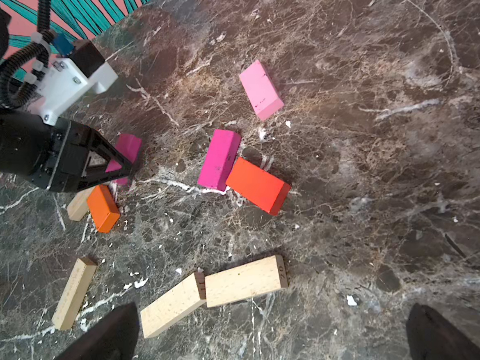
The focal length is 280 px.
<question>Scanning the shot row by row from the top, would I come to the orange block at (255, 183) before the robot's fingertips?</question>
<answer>yes</answer>
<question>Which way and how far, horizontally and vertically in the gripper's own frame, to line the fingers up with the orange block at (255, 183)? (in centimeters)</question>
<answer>1.5 to the left, then 4.6 down</answer>
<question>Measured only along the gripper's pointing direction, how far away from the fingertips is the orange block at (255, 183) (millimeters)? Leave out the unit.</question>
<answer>161</answer>
